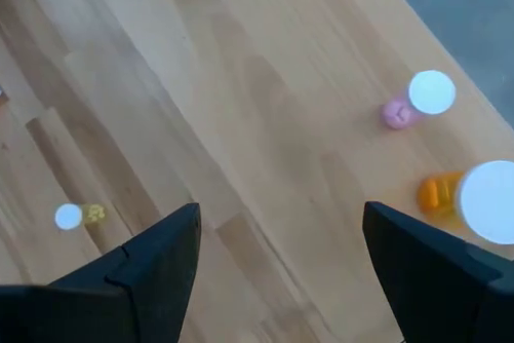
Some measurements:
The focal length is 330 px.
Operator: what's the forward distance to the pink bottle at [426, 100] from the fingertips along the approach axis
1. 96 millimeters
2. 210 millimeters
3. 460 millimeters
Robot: 1.
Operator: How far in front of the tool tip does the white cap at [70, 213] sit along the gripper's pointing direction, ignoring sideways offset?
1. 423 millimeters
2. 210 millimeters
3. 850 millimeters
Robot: 2.
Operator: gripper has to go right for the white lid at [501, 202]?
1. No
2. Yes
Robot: 2.
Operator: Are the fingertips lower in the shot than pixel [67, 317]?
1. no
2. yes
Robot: 1.
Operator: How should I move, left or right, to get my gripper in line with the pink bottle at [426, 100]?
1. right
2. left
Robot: 1.
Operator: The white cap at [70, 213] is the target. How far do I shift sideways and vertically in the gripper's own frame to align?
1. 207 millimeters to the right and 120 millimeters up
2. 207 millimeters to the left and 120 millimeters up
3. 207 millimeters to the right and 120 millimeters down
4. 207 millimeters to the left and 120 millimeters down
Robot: 4.
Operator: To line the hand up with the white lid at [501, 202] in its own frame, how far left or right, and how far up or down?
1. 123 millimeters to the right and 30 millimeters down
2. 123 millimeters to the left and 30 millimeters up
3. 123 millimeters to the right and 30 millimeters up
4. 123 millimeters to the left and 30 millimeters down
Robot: 1.
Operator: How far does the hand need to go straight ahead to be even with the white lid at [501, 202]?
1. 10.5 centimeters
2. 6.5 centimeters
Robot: 2.
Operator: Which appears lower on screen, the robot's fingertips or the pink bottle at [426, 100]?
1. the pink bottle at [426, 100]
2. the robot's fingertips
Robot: 2.
